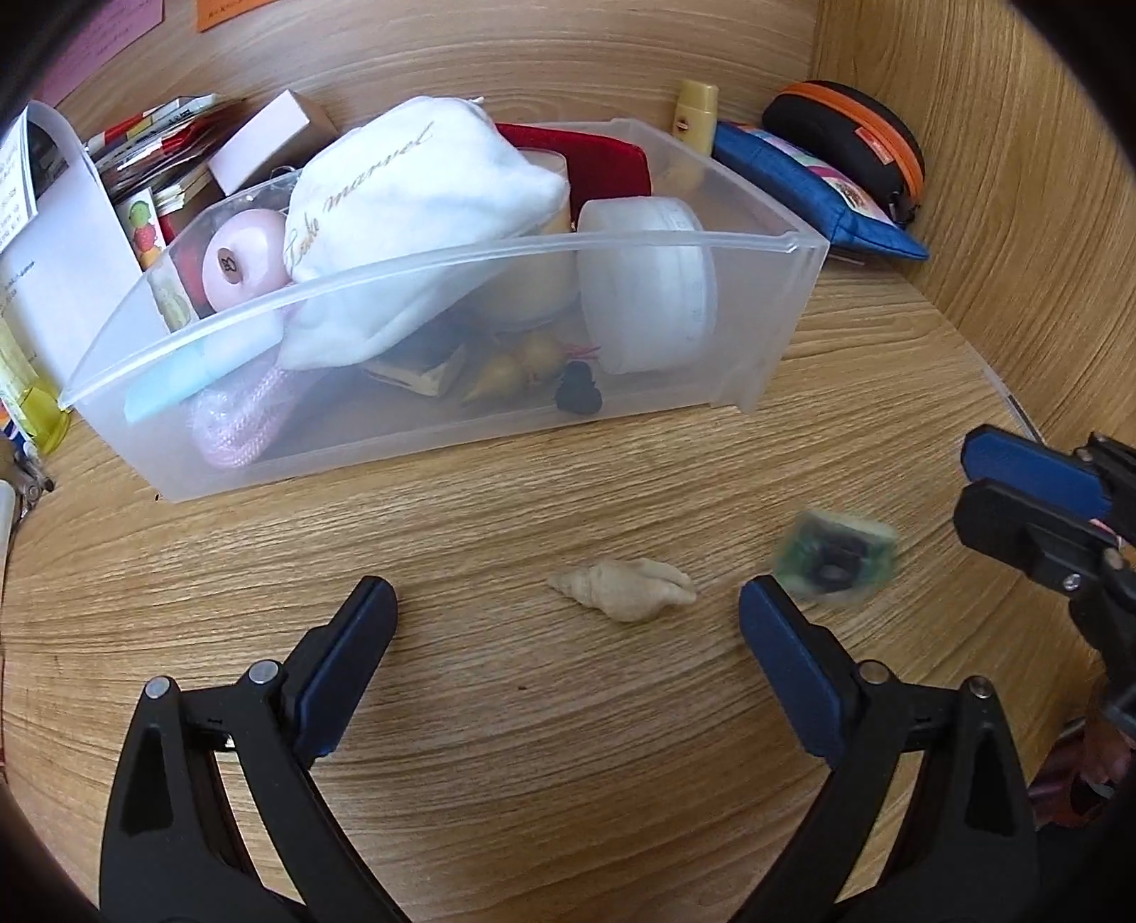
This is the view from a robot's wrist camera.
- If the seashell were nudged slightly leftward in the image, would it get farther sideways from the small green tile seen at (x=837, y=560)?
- Yes
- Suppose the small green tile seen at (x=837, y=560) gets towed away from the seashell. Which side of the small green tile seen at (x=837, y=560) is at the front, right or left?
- Right
